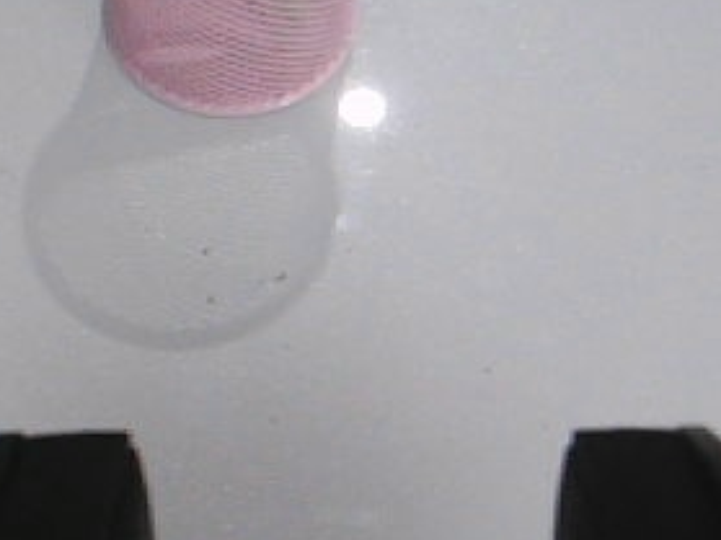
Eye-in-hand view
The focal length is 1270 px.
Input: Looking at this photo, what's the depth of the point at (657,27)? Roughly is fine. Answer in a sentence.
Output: Looking through the camera, the point at (657,27) is about 42cm away.
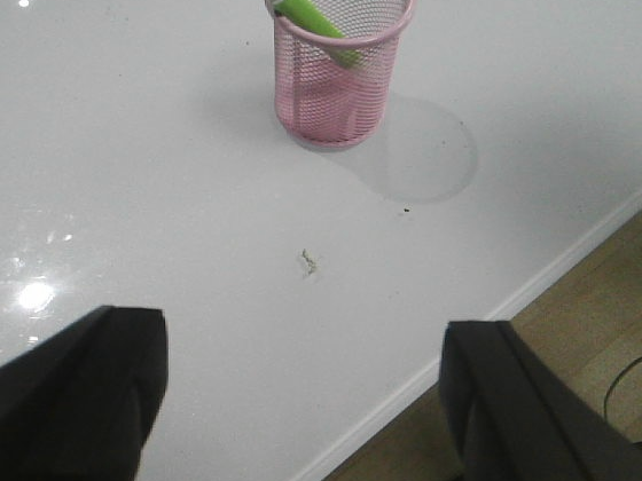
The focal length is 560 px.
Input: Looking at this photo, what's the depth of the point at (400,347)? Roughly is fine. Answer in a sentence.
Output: Looking through the camera, the point at (400,347) is about 33cm away.
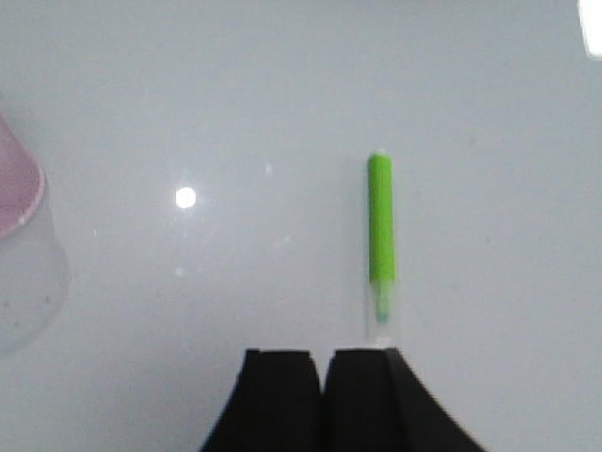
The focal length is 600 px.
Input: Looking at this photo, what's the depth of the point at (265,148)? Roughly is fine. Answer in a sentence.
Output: Looking through the camera, the point at (265,148) is about 41cm away.
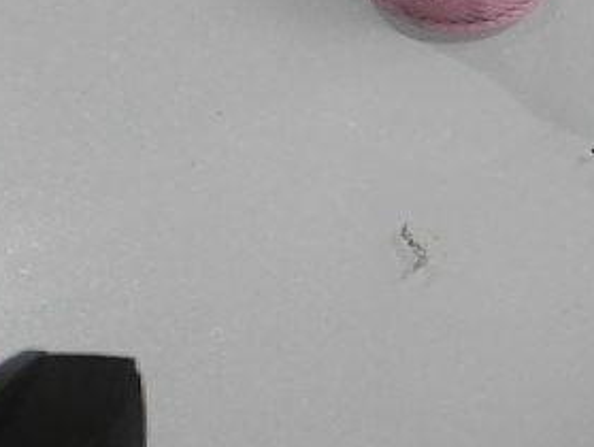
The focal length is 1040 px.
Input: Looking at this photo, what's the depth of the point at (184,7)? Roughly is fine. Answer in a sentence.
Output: Looking through the camera, the point at (184,7) is about 40cm away.
